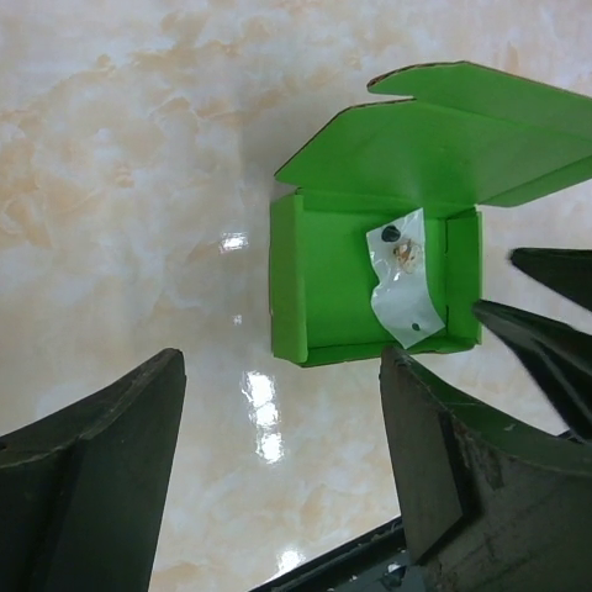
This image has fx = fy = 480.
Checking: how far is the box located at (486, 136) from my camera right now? 19.2 centimetres
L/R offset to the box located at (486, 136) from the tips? right 8.2 centimetres
